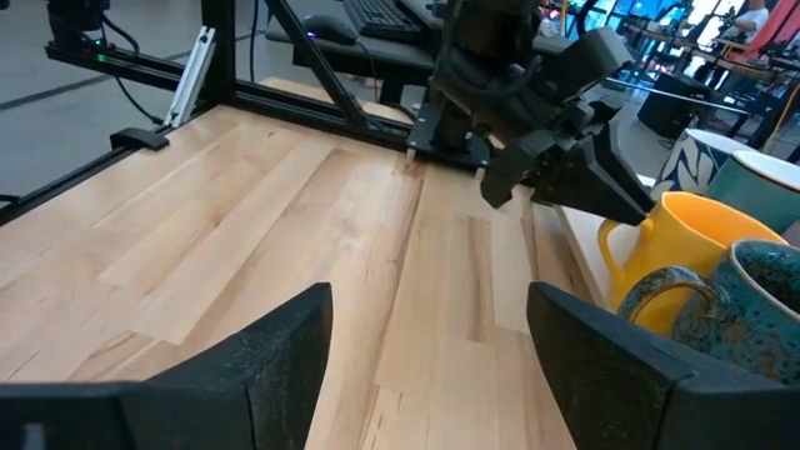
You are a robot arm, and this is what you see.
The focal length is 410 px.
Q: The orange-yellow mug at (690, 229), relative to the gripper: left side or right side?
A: right
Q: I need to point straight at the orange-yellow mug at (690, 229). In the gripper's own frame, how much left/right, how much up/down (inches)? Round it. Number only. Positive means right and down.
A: [8, 2]
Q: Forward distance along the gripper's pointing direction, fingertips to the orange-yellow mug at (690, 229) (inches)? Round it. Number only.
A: 7
